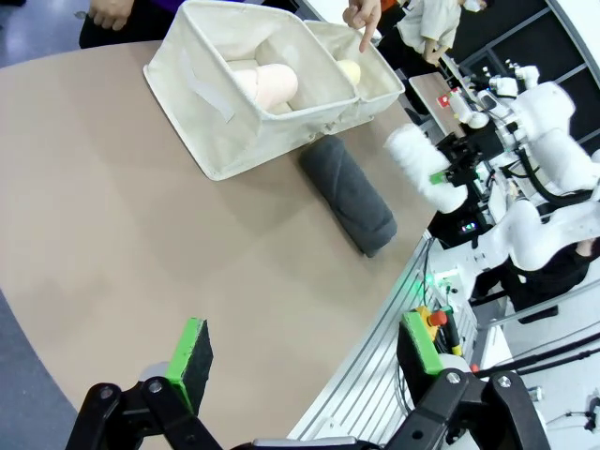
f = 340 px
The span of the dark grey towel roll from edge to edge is 7.8 cm.
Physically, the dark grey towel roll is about 20.7 cm in length.
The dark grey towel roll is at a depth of 55.5 cm.
